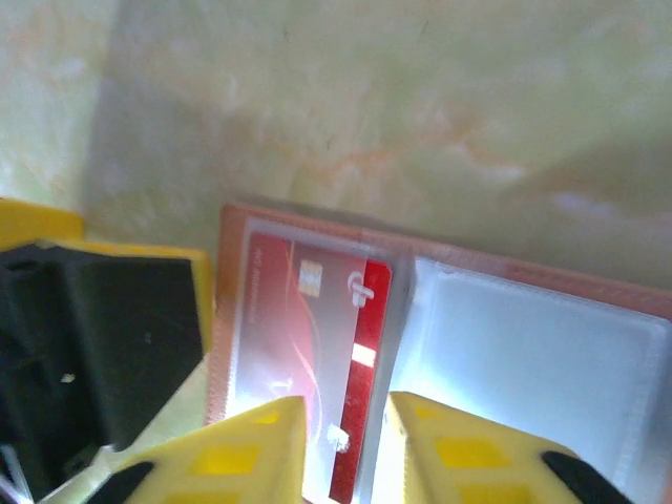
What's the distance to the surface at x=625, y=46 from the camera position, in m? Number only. 0.096
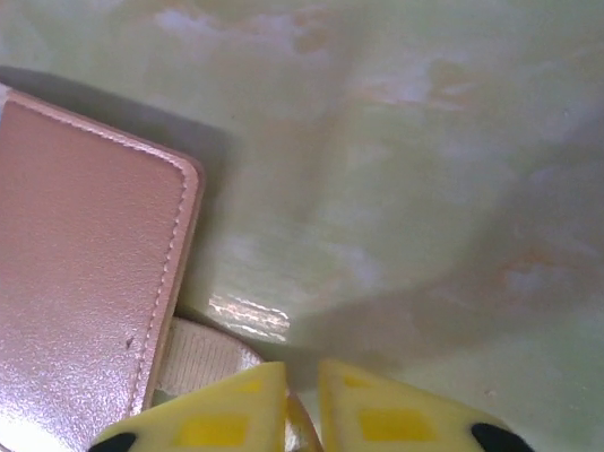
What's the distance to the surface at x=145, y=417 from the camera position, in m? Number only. 0.070
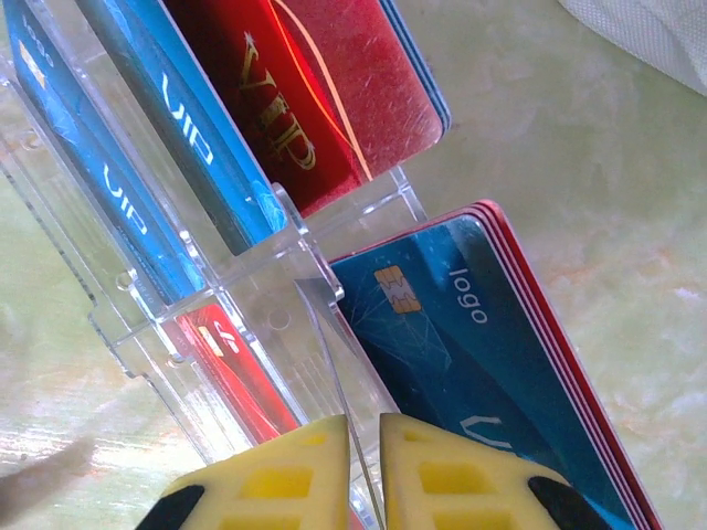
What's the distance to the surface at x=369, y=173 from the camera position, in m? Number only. 0.083
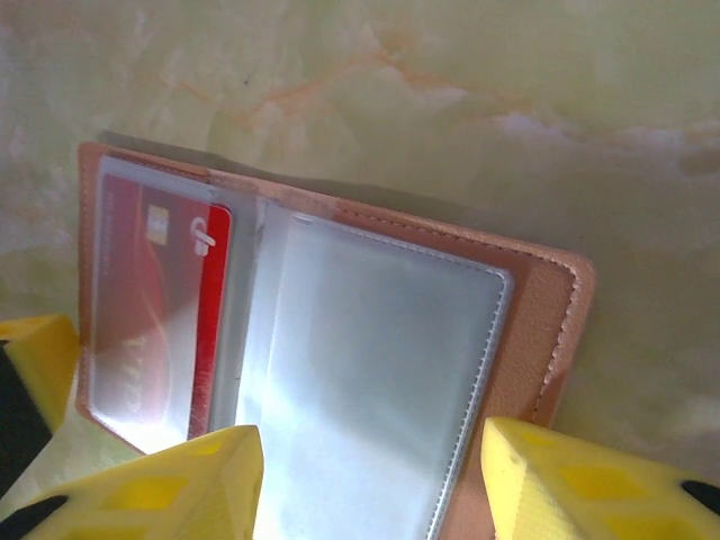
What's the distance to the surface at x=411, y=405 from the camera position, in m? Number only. 0.104
